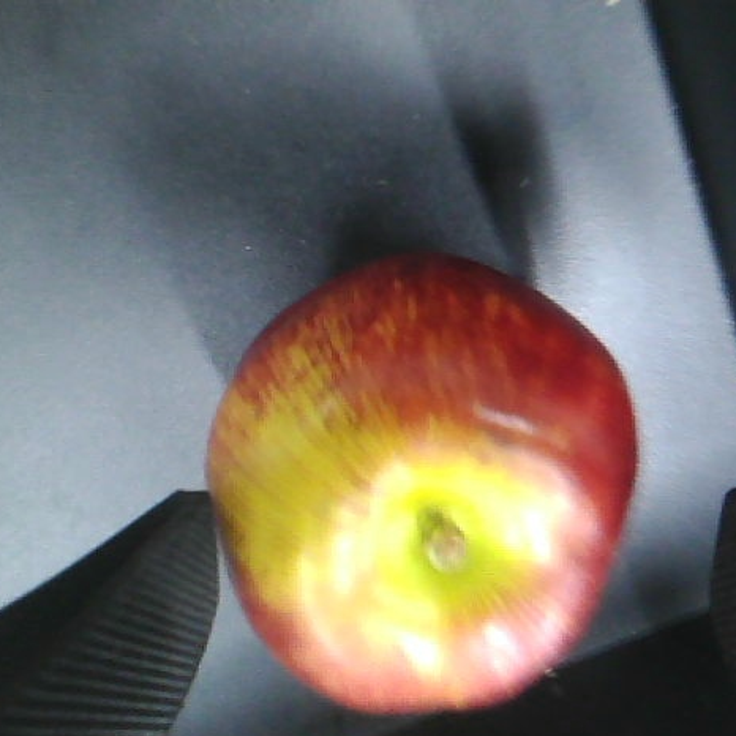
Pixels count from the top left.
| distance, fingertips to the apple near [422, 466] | 0.019 m |
